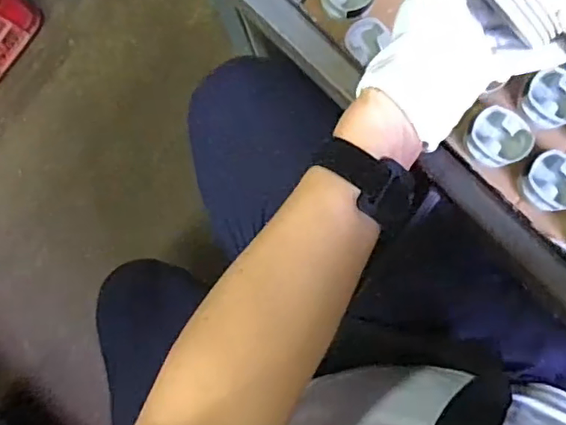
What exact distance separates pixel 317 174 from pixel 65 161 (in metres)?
0.853

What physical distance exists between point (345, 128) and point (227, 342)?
14.2 cm

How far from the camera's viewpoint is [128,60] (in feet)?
3.428

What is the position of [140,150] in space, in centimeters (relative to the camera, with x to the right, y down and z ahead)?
(-28.1, -12.3, 106.2)

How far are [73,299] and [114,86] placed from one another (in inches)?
16.74

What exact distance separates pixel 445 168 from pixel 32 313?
0.947m

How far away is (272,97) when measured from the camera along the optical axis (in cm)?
47.2

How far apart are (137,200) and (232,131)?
2.126ft

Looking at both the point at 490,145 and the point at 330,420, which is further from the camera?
the point at 490,145

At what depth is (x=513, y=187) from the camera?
29.49 inches

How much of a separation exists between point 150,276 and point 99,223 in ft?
1.362

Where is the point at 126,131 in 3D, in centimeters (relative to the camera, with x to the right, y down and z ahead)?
(-30.6, -16.0, 104.9)

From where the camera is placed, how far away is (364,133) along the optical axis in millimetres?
330

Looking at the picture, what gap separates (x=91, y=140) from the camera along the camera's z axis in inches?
41.24

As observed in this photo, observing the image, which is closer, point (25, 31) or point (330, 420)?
point (330, 420)

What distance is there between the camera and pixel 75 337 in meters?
1.063

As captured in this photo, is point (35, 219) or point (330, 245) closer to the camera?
point (330, 245)

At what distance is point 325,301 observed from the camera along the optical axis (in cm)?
31.1

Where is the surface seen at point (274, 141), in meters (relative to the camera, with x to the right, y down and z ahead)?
(-0.008, -0.064, 0.480)

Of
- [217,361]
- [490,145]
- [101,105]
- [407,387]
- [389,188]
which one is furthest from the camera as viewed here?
[101,105]

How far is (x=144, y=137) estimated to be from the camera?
41.72 inches

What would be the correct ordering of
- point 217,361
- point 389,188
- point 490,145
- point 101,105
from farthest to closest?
point 101,105
point 490,145
point 389,188
point 217,361

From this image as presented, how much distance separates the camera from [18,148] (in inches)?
40.70
